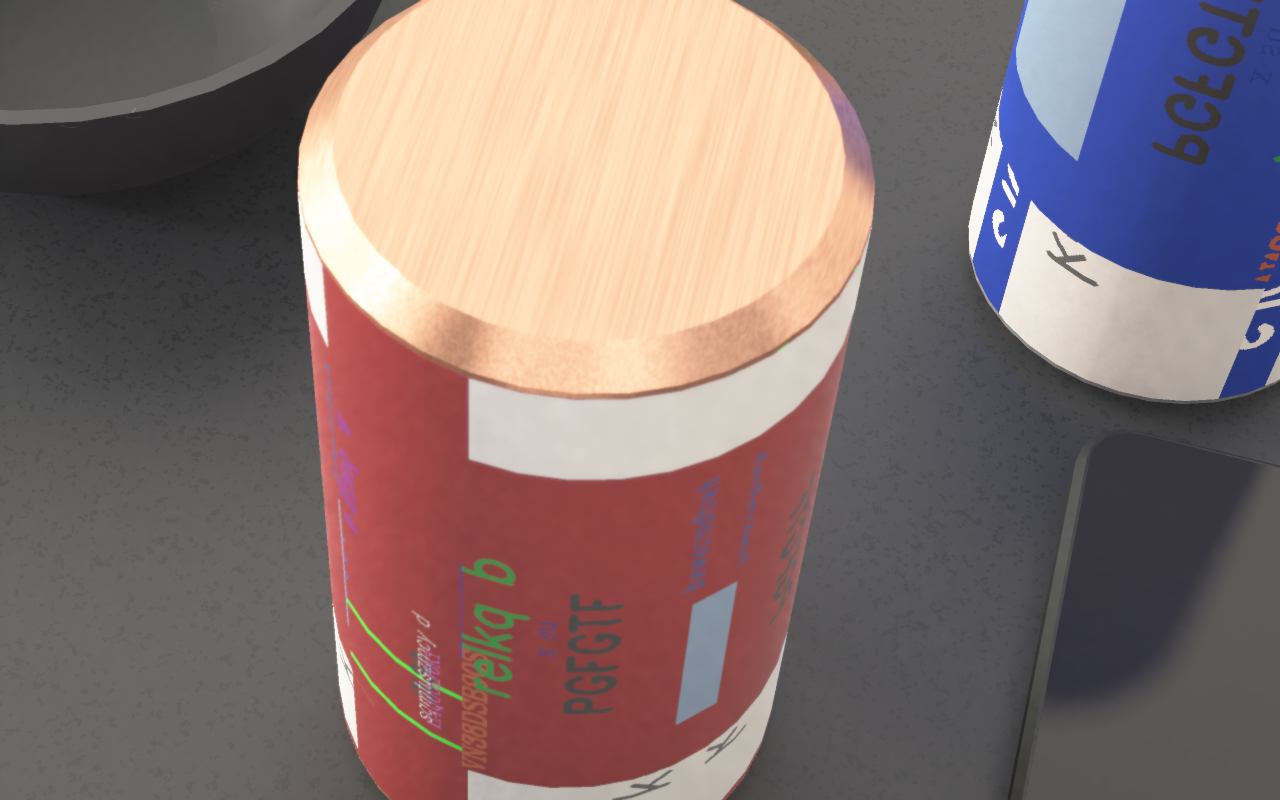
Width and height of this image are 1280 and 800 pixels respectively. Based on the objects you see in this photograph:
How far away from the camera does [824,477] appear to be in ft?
1.278

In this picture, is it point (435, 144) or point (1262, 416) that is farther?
point (1262, 416)

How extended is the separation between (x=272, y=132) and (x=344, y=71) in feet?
0.528

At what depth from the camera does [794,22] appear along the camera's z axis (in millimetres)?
455

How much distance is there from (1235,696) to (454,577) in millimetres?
139

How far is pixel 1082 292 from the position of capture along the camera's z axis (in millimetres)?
385

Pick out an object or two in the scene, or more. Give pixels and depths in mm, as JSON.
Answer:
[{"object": "can", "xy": [573, 384], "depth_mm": 248}]

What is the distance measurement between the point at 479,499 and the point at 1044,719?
4.86 inches

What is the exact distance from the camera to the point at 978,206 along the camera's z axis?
1.342 feet

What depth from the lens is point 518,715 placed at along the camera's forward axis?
0.304 m

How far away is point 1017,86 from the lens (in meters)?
0.380

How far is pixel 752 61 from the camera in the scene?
27.5cm

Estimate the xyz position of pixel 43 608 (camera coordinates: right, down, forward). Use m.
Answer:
(-0.093, 0.032, 0.365)

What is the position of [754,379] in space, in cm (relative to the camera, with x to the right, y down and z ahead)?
(1.3, -0.2, 25.6)

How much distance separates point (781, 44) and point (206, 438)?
0.149m

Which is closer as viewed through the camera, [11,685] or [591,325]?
[591,325]

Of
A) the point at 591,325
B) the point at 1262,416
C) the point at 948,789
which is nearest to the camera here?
the point at 591,325

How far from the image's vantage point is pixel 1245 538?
1.237ft
